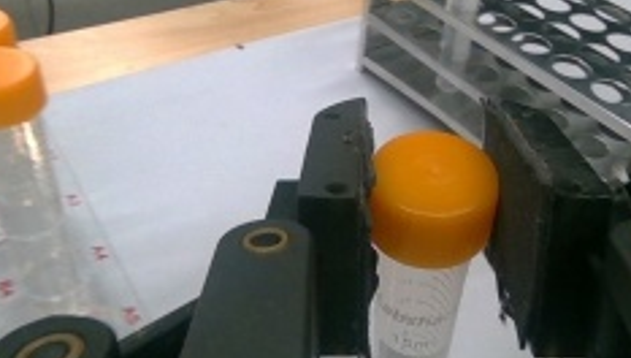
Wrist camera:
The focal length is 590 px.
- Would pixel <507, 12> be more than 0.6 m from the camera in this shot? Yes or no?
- no
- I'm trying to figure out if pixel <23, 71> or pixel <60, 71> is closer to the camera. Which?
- Looking at pixel <23, 71> and pixel <60, 71>, what sits nearer the lens is pixel <23, 71>.
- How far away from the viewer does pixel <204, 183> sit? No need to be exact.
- The depth at pixel <204, 183> is 0.30 m.
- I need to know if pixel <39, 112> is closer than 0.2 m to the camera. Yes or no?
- yes
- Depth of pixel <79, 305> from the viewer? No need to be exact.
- Pixel <79, 305> is at a depth of 0.16 m.
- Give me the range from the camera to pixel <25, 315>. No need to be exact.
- From the viewpoint of this photo, pixel <25, 315> is 0.16 m away.
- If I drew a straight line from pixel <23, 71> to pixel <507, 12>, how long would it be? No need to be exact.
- From pixel <23, 71> to pixel <507, 12> it is 0.23 m.
